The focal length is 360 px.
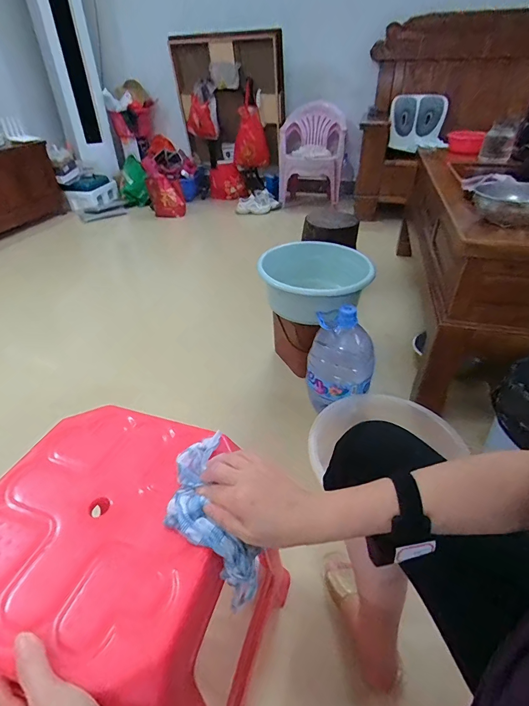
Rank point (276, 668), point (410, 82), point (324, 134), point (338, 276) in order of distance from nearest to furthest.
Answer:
1. point (276, 668)
2. point (338, 276)
3. point (410, 82)
4. point (324, 134)

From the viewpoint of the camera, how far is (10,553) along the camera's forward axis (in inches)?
14.40

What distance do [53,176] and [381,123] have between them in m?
2.068

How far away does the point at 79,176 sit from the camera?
2414 millimetres

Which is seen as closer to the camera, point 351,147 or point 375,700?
point 375,700

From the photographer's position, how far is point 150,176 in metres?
2.368

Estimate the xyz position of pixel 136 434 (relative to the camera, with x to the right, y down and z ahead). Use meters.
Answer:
(-0.171, 0.109, 0.486)

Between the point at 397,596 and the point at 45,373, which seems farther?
the point at 45,373

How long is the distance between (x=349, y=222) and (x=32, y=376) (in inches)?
89.70

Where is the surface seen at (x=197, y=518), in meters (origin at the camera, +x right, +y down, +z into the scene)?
(-0.069, 0.171, 0.375)

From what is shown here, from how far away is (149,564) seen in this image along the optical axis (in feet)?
1.174

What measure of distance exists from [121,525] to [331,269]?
3.406ft

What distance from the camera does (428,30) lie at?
163.0 cm

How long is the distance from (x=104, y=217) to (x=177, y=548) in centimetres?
250.9

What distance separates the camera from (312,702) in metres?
0.618

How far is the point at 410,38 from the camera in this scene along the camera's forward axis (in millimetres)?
1714

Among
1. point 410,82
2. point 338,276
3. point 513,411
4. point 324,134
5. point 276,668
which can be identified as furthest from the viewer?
point 324,134

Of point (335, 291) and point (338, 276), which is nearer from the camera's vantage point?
point (335, 291)

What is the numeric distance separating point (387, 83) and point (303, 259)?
4.909 feet

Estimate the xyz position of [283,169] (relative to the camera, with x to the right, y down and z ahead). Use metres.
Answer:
(0.128, -1.243, 2.465)

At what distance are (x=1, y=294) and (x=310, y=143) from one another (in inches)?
84.80

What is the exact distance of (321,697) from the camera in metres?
0.622

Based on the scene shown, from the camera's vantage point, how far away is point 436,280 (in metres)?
1.010
